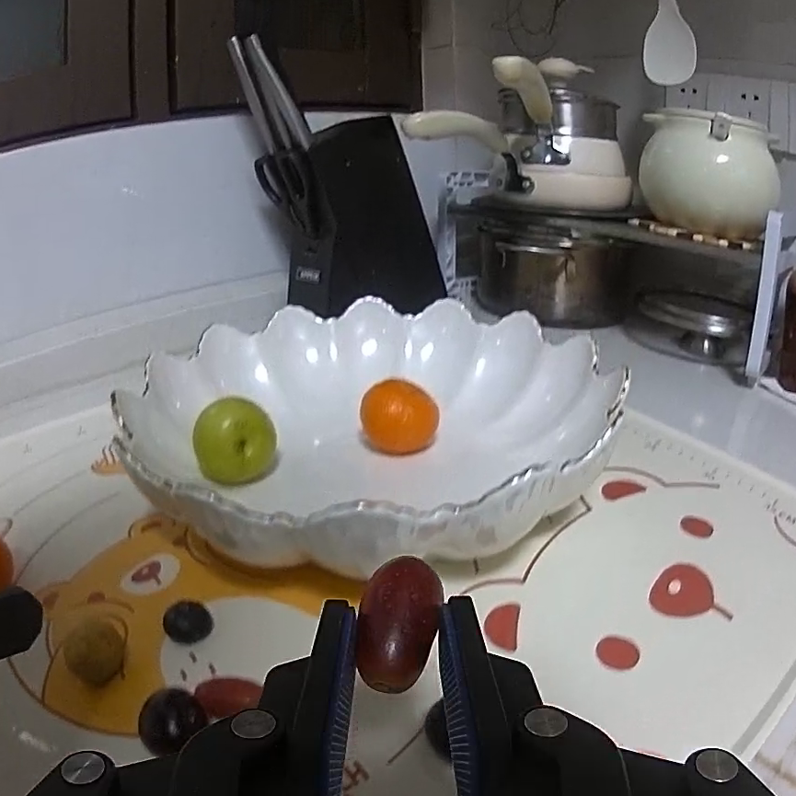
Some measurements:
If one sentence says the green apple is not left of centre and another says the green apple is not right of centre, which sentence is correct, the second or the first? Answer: the second
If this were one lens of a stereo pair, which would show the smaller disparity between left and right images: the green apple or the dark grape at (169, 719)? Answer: the green apple
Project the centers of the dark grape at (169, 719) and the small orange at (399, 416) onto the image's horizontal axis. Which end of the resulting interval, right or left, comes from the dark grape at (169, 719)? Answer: left
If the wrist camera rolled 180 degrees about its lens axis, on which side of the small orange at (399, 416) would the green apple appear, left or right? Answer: right
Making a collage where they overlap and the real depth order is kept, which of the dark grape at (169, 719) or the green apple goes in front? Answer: the dark grape
